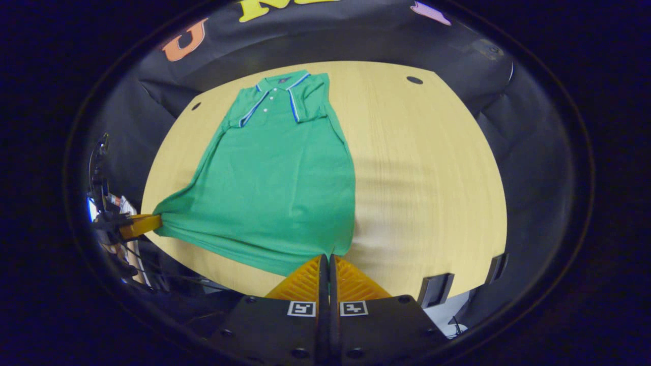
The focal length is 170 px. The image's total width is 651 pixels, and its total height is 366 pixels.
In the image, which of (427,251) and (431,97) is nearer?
(427,251)

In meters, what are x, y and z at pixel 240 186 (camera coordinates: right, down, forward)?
(-0.153, -0.001, 0.265)

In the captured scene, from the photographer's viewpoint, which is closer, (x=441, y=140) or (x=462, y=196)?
(x=462, y=196)

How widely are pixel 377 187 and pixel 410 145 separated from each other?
11.8 cm

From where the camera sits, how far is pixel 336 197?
0.794 feet

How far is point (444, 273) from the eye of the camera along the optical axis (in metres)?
0.173

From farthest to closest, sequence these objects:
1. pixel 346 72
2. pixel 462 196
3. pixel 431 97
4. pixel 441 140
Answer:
pixel 346 72
pixel 431 97
pixel 441 140
pixel 462 196

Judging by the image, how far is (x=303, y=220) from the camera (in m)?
0.233

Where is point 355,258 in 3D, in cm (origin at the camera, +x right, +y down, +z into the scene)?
(4.1, 11.5, 20.8)

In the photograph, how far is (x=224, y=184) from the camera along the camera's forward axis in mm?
271

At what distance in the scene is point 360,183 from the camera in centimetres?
24.7

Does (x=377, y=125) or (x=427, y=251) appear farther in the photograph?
(x=377, y=125)

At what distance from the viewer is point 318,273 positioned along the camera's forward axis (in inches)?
4.27

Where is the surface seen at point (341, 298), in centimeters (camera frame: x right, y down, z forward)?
(0.9, 7.6, 7.6)

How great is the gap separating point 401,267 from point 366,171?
0.179m

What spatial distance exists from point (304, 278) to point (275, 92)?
0.482m

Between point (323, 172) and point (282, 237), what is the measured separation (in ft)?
0.431

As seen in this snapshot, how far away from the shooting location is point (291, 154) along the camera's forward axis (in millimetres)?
279

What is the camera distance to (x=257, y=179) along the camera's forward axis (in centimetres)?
26.7

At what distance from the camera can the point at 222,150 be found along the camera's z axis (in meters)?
0.306

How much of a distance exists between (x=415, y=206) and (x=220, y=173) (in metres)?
0.363

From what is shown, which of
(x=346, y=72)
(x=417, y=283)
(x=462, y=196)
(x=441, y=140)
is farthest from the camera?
(x=346, y=72)

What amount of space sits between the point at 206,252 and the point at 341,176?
1.019 ft
